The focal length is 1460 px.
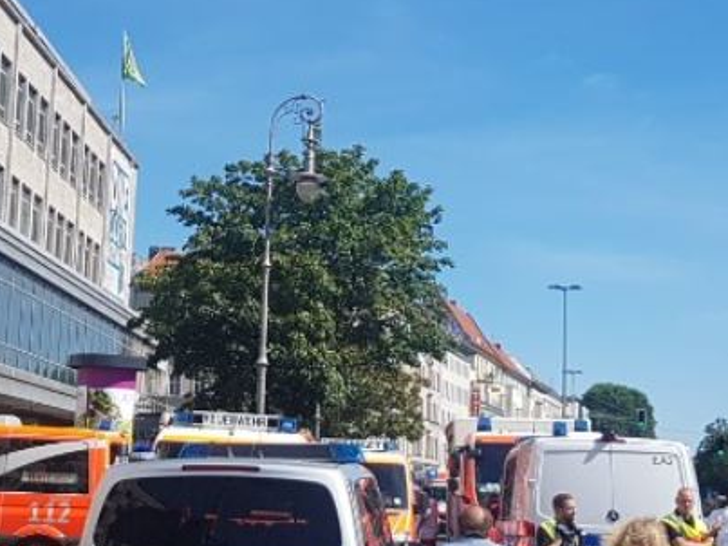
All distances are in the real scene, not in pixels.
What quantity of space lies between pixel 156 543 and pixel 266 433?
13.4 metres

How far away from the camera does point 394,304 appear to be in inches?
1628

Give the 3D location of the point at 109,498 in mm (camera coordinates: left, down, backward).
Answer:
(1611, 1420, -9106)

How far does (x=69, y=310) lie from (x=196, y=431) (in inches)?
1062

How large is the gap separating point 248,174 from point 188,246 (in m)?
2.58

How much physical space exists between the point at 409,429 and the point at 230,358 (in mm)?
9017

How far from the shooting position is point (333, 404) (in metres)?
40.1

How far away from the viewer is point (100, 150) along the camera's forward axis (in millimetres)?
57315

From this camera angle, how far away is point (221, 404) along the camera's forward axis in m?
41.0

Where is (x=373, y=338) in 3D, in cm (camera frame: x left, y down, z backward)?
(-23, 188, -4141)

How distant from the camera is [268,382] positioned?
4002 centimetres

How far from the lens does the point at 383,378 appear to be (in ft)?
140

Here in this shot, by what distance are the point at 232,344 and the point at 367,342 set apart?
4.35m

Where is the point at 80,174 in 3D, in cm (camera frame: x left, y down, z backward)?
(1053, -362, -5410)

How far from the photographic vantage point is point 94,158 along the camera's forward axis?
186ft

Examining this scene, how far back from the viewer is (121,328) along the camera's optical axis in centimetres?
5561

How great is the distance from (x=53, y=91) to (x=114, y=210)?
10.2m

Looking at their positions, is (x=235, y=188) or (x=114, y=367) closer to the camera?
(x=114, y=367)

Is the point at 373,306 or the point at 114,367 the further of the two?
the point at 373,306

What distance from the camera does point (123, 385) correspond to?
1304 inches
